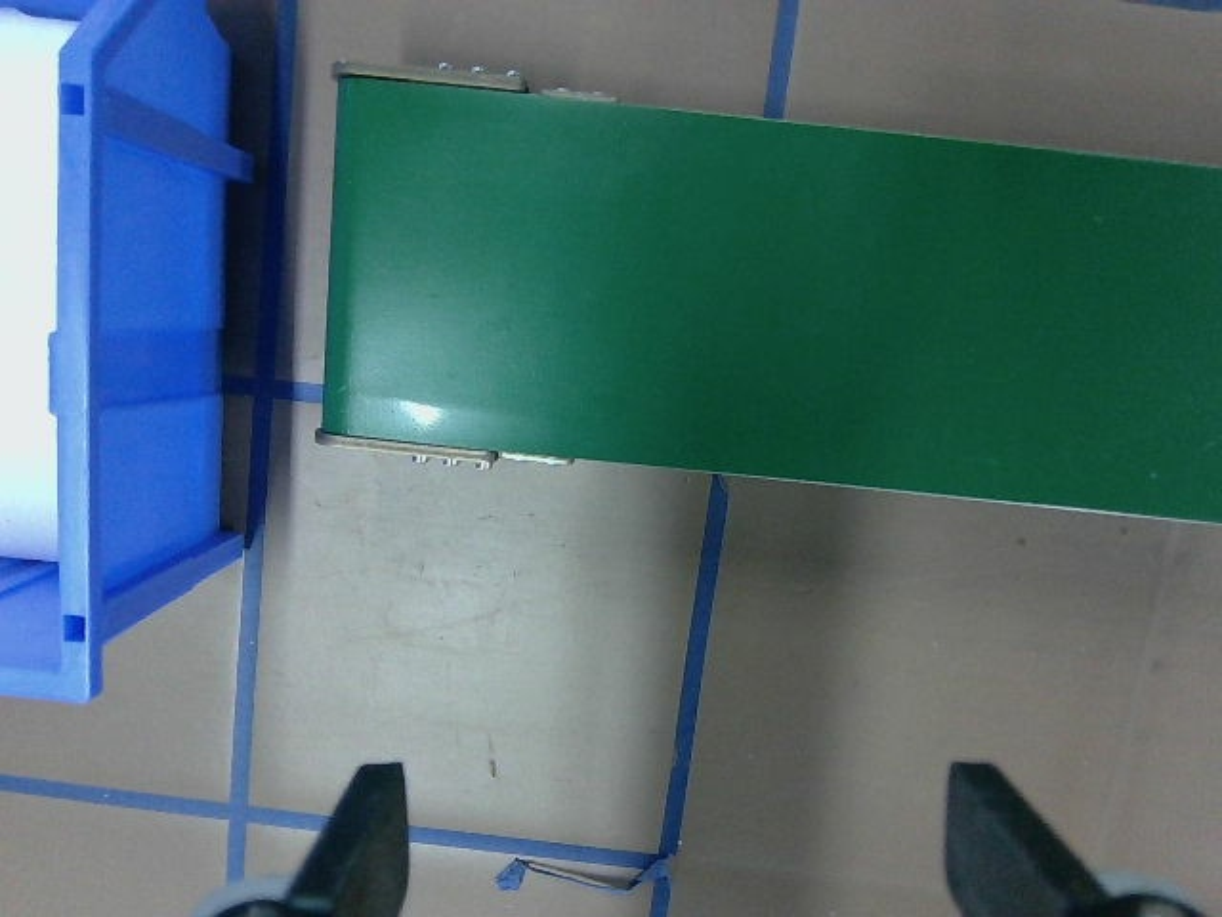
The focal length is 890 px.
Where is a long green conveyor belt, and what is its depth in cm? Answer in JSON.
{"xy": [569, 277], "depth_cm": 37.9}
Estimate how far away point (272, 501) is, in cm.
46.4
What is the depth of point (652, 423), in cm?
38.7
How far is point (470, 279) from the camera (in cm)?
38.0
